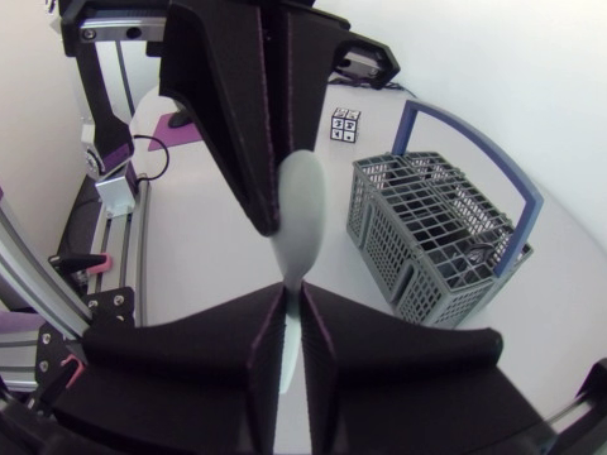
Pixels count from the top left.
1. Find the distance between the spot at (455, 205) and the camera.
0.309 metres.
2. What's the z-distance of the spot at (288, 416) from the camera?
0.252 metres.
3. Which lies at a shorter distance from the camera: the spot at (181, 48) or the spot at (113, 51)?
The spot at (181, 48).
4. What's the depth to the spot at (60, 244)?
1.388 metres.
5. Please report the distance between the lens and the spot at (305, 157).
0.081 metres.
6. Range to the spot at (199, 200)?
0.494 metres.
